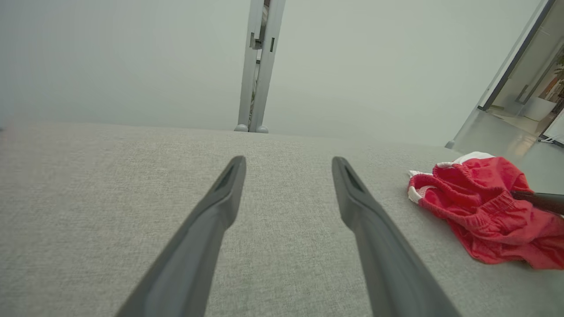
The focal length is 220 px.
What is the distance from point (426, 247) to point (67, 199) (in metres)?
0.36

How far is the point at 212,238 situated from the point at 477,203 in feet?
0.98

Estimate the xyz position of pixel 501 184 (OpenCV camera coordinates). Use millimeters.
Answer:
(266, 41, 246)

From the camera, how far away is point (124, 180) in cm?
21.7

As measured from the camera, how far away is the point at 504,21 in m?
0.71

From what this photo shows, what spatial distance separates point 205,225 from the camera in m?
0.07

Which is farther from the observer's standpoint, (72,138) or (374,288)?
(72,138)

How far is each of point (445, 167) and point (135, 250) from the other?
35.2 cm

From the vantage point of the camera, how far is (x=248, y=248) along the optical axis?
0.18 metres

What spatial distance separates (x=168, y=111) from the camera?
1.922ft

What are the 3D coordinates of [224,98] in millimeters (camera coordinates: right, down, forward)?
(-164, -150, 609)

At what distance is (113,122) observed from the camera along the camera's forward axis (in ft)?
1.83

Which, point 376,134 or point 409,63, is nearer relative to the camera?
point 409,63

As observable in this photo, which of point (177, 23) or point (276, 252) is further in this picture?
point (177, 23)

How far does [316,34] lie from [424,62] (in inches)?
16.57

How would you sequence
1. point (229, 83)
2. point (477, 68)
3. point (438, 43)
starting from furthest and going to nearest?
1. point (477, 68)
2. point (438, 43)
3. point (229, 83)

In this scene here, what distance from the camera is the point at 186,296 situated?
53 millimetres

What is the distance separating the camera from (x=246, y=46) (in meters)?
0.55

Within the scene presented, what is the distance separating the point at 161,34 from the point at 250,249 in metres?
0.53

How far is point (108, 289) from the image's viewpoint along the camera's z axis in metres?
0.14

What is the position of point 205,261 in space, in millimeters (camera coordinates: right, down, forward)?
(-23, 33, 63)

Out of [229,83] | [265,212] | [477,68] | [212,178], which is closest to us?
[265,212]

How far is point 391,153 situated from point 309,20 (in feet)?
1.32
